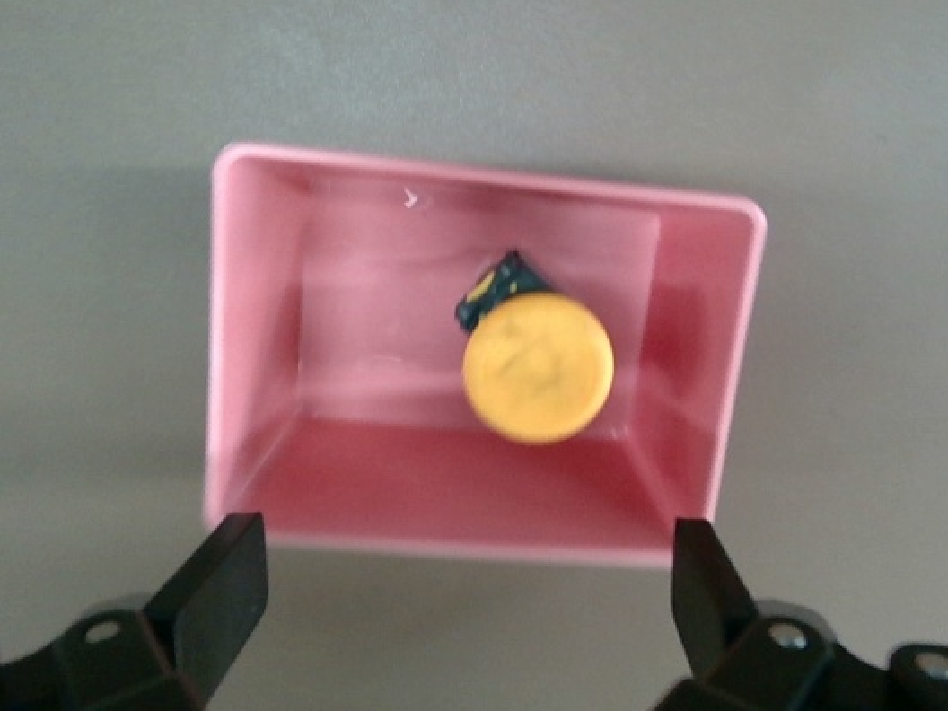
Operator: Set the gripper width for the yellow button: how wide is it? Use a full sentence.
Robot: The real width of the yellow button is roughly 0.037 metres.
Operator: If I'm looking through this camera, how far away is the pink bin? Use a full sentence.
Robot: Judging by eye, the pink bin is 0.227 metres from the camera.
